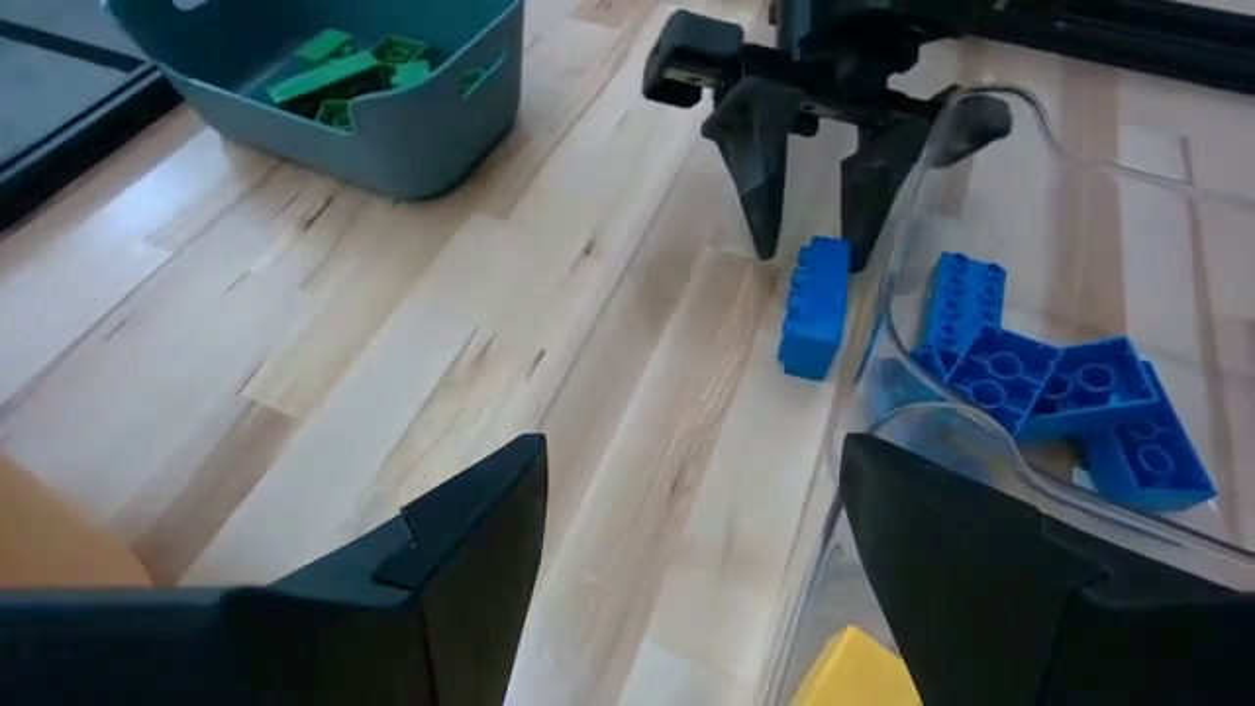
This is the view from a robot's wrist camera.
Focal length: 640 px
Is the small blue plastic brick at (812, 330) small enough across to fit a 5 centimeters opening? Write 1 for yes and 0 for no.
1
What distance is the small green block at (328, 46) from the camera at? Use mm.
403 millimeters
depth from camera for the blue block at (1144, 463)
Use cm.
25.3 centimeters
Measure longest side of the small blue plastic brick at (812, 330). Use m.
0.072 meters
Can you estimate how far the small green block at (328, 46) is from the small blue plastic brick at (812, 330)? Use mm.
353 millimeters
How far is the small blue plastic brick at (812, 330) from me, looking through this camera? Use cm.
29.0 centimeters
